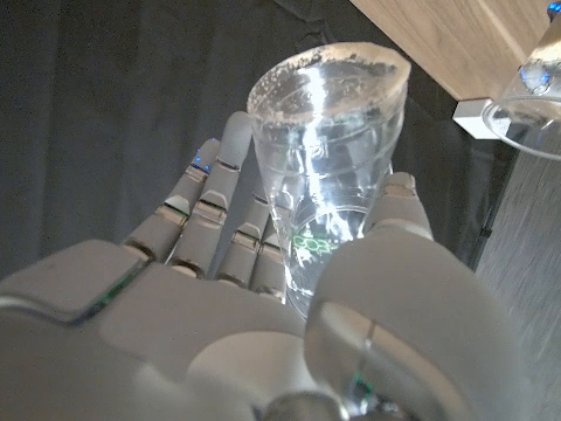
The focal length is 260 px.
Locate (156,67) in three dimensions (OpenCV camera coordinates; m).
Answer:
(-0.198, -0.208, 0.401)

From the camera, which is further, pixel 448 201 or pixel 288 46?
pixel 448 201

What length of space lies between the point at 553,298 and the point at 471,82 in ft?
3.72

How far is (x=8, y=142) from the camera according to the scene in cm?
33.9

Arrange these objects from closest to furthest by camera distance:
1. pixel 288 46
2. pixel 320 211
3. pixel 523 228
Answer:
1. pixel 320 211
2. pixel 288 46
3. pixel 523 228

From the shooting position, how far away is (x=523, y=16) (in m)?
0.48

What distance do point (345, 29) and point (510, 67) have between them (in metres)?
0.36

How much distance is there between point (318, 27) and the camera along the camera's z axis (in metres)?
0.51

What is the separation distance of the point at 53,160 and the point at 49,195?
0.165 feet

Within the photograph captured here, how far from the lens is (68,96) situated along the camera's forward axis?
0.36m

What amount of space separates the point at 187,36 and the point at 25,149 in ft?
0.95

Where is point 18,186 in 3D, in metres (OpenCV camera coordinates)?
(-0.388, -0.033, 0.352)

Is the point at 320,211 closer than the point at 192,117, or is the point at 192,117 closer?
the point at 320,211

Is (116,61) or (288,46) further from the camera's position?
(288,46)

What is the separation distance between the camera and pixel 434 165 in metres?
0.73

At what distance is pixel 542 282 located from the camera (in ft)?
4.03

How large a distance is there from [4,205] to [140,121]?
0.748ft

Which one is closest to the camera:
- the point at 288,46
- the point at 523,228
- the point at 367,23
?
the point at 288,46

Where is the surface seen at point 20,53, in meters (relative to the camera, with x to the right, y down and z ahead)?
(-0.354, -0.197, 0.329)

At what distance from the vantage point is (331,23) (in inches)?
20.42

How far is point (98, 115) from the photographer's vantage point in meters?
0.38

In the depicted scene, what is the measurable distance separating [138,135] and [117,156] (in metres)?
0.05

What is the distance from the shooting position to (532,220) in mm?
1200
